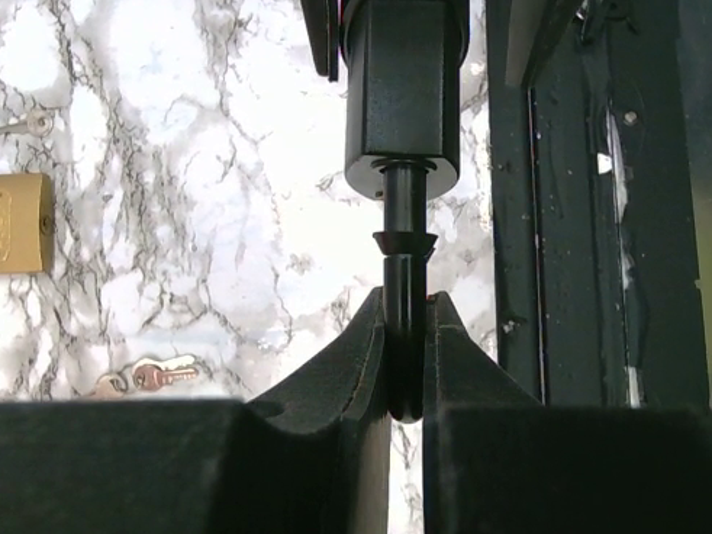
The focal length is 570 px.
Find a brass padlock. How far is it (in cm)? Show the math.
Location: (9, 205)
Endpoints: (12, 174), (12, 273)
Span in the image = 273 − 174 = 99 px
Physical span ≈ 6.6 cm
Distance = focal length × physical span / span in the image = 570 × 6.6 / 99 = 38.0 cm
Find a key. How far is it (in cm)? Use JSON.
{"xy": [38, 124], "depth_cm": 39.5}
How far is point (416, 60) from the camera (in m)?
0.11
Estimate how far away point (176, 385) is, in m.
0.38
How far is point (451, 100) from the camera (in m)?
0.11
